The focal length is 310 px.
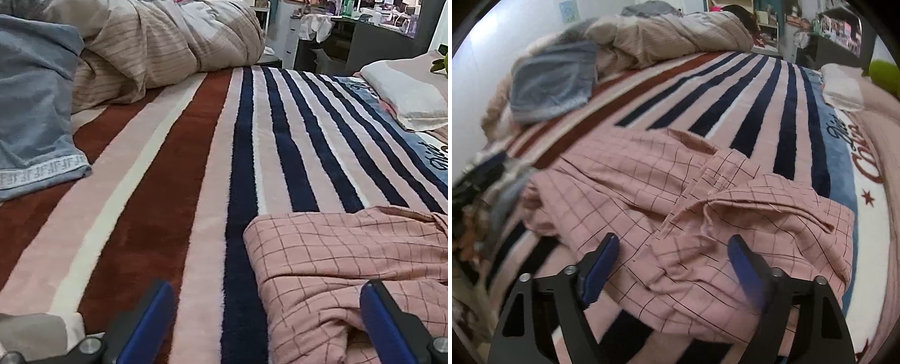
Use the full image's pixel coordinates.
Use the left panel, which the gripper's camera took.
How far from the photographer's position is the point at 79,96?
52.4 cm

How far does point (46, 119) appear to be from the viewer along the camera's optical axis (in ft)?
1.145

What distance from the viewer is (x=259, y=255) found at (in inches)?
8.92

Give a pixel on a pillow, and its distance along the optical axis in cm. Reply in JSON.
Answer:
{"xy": [434, 100], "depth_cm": 65.2}

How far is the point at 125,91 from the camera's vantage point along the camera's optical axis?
1.913 feet

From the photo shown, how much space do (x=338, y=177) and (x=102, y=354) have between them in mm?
401

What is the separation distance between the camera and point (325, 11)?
87.33 inches

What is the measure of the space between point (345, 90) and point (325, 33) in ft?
2.606

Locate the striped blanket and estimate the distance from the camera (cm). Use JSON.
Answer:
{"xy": [190, 185], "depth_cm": 35.8}

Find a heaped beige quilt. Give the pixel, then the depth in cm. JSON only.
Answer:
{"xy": [165, 30], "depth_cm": 61.6}

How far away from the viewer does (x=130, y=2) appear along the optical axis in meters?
0.541

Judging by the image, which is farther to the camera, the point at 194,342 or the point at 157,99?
the point at 157,99

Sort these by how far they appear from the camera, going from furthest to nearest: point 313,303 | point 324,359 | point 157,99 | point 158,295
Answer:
point 157,99, point 313,303, point 324,359, point 158,295

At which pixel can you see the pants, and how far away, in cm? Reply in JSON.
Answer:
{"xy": [350, 279], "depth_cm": 18.3}

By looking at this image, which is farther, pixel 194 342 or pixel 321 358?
pixel 194 342

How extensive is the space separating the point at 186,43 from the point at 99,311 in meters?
0.666

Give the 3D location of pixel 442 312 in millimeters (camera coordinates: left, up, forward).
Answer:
(-147, -89, 156)

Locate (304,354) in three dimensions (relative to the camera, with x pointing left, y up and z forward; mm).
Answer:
(-39, -87, 134)

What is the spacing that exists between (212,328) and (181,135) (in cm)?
34.6

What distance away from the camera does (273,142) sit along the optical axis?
1.627 ft

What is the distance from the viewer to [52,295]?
0.198 metres
